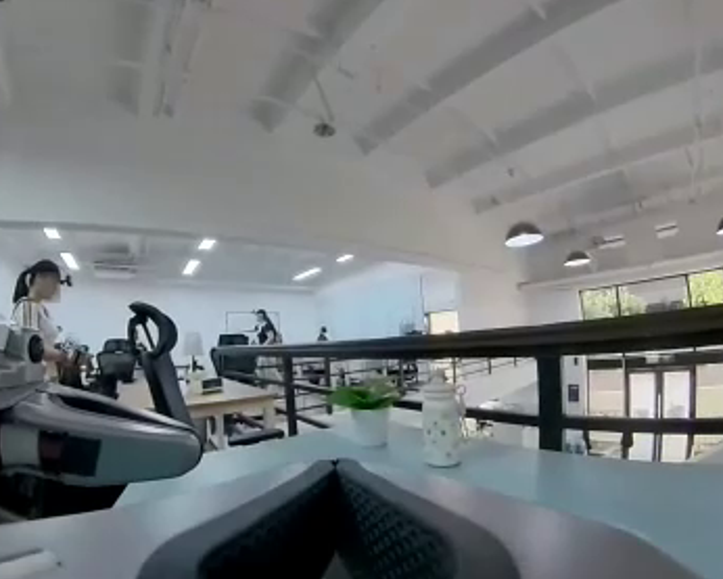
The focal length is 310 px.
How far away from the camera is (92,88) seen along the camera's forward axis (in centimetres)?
216.6

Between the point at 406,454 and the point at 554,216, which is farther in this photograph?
the point at 554,216

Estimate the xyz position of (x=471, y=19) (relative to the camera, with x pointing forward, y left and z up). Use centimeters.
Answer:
(245.0, -109.1, 258.1)

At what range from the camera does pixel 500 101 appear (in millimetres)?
3498

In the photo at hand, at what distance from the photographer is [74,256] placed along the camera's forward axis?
4101 mm

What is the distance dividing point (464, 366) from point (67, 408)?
5565 millimetres

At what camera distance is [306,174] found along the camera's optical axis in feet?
12.348

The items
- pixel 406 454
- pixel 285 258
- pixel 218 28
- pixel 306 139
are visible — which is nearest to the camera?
pixel 406 454

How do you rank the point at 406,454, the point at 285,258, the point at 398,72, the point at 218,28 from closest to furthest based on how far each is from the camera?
the point at 406,454
the point at 218,28
the point at 398,72
the point at 285,258

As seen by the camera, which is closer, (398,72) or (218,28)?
(218,28)

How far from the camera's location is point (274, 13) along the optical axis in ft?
6.937

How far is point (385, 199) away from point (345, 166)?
0.783 m

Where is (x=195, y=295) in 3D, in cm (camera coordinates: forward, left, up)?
(510.9, 292.7, -9.7)

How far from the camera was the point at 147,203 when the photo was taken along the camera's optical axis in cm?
260.5

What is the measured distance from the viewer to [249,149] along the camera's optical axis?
332.6 centimetres

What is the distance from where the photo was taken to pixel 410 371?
4879mm

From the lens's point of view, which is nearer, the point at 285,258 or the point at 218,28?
the point at 218,28

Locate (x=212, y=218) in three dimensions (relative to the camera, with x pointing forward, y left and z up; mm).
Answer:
(3007, 1535, 748)

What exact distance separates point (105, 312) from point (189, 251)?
5.956 feet

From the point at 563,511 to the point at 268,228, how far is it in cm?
346.4

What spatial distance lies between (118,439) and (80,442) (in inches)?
0.76

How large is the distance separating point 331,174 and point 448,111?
171.5cm

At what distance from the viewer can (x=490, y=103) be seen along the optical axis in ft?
11.628
